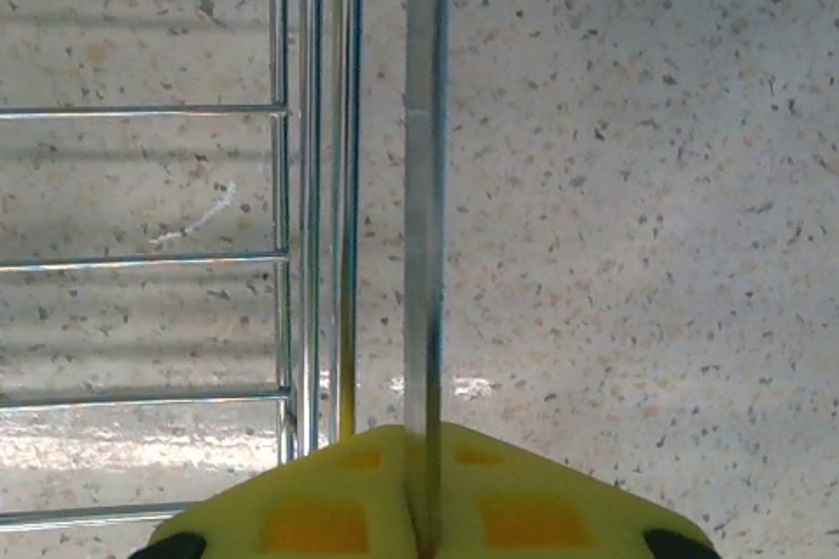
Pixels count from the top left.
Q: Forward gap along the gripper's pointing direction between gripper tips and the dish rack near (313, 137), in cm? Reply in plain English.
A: The remaining forward travel before the fingers are even with the dish rack near (313, 137) is 8.1 centimeters.
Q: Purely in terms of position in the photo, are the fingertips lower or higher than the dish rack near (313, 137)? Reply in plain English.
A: The fingertips are lower in the photo.
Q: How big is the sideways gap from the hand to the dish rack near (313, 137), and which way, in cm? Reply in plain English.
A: Taken left-right from the claw, the dish rack near (313, 137) is located 2.4 centimeters to the left.
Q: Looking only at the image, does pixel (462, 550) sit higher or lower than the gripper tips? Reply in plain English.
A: Pixel (462, 550) is lower in the image.
